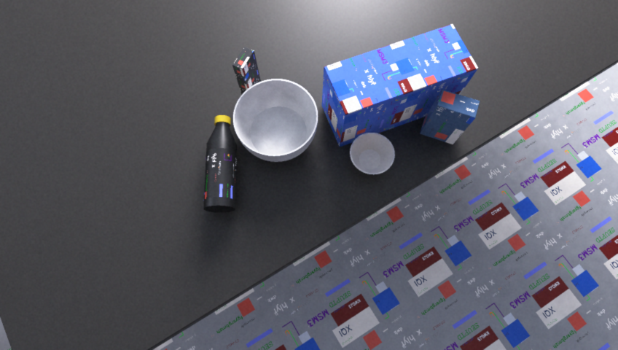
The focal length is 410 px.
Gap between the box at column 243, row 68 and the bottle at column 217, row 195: 64 mm
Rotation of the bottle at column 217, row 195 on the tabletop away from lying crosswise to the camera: 88 deg
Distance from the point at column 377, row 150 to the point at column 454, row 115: 153 mm
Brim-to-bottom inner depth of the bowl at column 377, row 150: 33 mm
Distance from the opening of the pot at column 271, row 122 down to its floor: 68 mm
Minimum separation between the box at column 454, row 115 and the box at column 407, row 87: 4 mm
